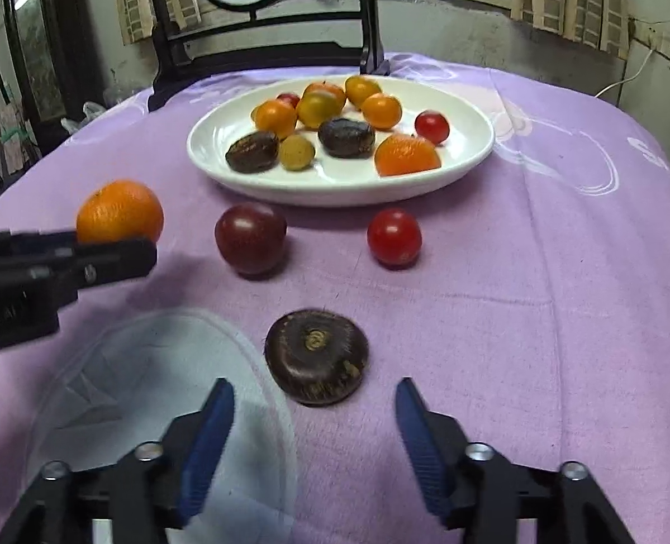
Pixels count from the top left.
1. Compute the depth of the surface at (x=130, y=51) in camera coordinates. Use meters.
About 1.078 m.
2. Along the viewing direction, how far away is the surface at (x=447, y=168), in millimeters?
About 189 mm.
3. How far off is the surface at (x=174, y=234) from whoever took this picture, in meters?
About 0.220 m.
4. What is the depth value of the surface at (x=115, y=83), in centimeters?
About 119.6 cm.
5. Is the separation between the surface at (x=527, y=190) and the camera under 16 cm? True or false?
False.
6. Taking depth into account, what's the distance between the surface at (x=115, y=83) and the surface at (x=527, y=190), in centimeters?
About 172.8 cm.
